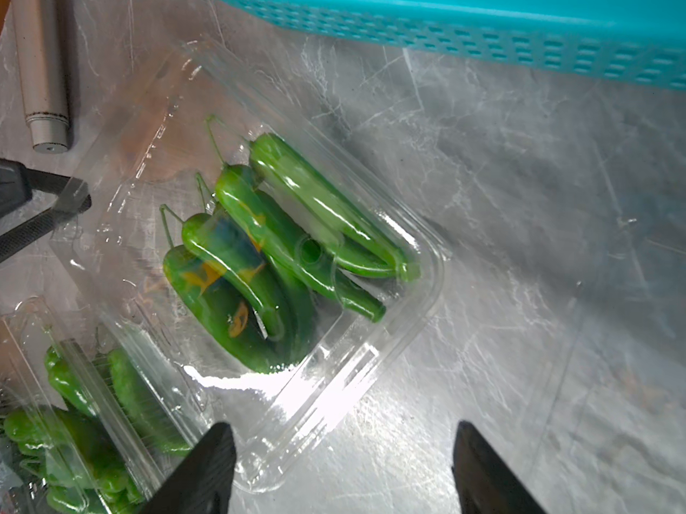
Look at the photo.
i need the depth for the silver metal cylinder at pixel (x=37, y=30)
31.4 cm

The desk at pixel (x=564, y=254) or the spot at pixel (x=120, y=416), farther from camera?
The spot at pixel (x=120, y=416)

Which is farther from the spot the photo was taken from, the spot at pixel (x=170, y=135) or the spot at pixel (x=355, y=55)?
The spot at pixel (x=170, y=135)

